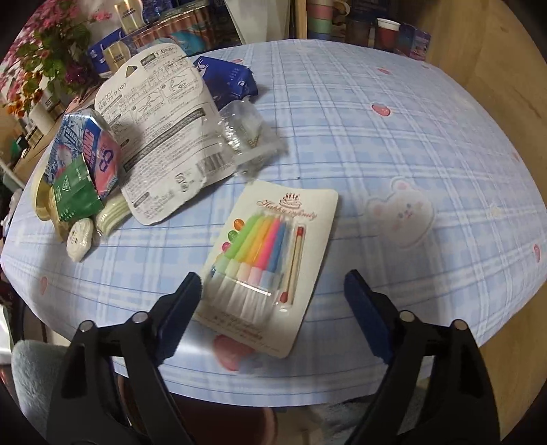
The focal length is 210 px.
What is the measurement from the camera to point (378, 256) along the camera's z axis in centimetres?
12.5

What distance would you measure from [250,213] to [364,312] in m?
0.10

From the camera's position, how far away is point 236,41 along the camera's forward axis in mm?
448

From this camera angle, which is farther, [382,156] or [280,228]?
[382,156]

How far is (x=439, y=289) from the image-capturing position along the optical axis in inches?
4.25

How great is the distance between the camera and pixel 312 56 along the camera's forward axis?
295 mm

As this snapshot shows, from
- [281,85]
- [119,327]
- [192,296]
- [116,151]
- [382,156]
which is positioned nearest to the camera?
[119,327]

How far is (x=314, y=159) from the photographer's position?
0.17m

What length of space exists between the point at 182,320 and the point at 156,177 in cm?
11.1

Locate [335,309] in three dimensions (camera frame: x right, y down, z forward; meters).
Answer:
(0.036, 0.053, 0.112)

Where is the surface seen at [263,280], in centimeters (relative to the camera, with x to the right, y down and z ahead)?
(-0.6, 3.7, 12.3)

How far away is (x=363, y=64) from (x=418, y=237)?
0.33 metres

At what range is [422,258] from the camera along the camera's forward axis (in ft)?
0.39

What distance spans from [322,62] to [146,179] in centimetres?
32.8

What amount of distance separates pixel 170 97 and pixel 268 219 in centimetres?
13.6

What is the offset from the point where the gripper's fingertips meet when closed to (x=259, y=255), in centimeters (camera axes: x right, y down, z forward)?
(-1.0, -1.4, 0.1)

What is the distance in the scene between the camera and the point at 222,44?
442 mm

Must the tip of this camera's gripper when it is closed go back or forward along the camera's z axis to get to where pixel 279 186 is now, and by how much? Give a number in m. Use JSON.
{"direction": "forward", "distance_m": 0.026}

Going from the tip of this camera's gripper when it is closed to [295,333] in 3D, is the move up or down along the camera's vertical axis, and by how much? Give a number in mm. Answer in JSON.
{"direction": "down", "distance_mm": 28}

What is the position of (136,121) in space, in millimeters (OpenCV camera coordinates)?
(-122, -87, 142)

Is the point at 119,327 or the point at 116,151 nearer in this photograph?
the point at 119,327

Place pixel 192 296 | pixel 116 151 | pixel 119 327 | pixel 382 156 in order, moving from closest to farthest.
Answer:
pixel 119 327, pixel 192 296, pixel 116 151, pixel 382 156

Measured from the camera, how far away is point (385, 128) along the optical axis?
0.18m

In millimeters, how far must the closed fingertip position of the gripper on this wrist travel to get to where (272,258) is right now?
13

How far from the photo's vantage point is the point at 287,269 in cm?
12.6

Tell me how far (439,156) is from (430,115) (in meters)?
0.09
